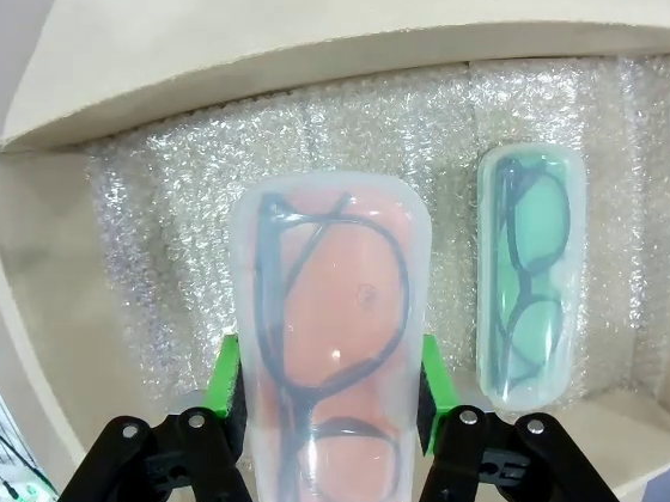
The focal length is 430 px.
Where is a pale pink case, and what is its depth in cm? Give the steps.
Position in the image: (330, 302)
Edges: (239, 342), (421, 342)
Size in the image = 421 − 239 = 182 px
Physical size ≈ 5.6 cm
Distance = focal length × physical size / size in the image = 430 × 5.6 / 182 = 13.2 cm
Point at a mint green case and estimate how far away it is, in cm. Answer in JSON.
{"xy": [530, 274], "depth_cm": 22.8}
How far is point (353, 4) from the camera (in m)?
0.139
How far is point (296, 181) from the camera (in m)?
0.127
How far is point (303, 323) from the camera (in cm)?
12.7
